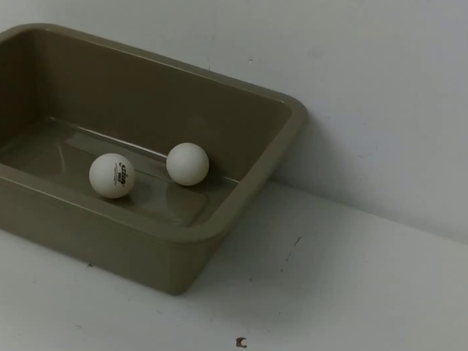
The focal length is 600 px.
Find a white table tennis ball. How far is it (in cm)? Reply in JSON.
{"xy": [188, 164], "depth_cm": 55.3}
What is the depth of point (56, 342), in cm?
42.6
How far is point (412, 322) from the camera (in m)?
0.48
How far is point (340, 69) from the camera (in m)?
0.51
